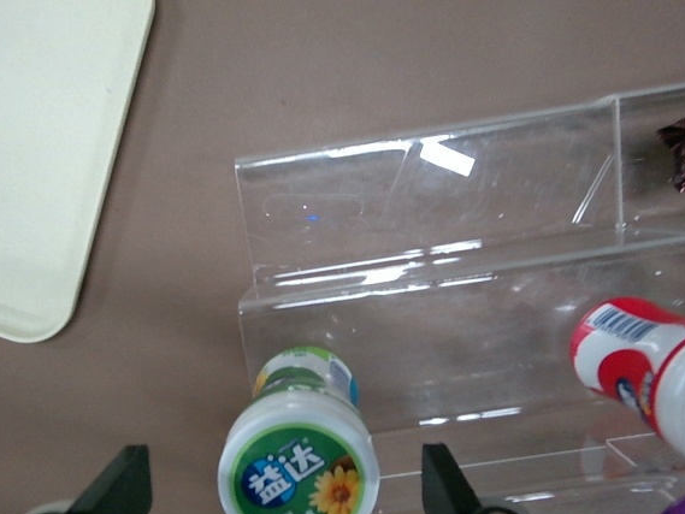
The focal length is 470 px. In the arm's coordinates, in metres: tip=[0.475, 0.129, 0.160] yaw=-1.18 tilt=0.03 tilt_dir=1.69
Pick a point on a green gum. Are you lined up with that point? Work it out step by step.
Green gum: pixel (296, 478)
Going straight down, the gripper lands at: (290, 448)
Error right in the image: about 0.003 m
Error up in the image: about -0.010 m
Image right, in the arm's axes = (cos(yaw), sin(yaw)) = (cos(-1.18), sin(-1.18)) = (0.381, -0.925)
Image up, in the arm's axes = (-sin(yaw), cos(yaw)) = (0.925, 0.381)
Move = error right * image right + error up * image up = 0.003 * (0.381, -0.925) + (-0.010) * (0.925, 0.381) = (-0.008, -0.007) m
New position = tip + move = (0.475, 0.129) + (-0.008, -0.007) = (0.467, 0.122) m
Length of the move = sqrt((-0.008)^2 + (-0.007)^2) = 0.011 m
Lined up (within 0.02 m)? 0.011 < 0.02, so yes
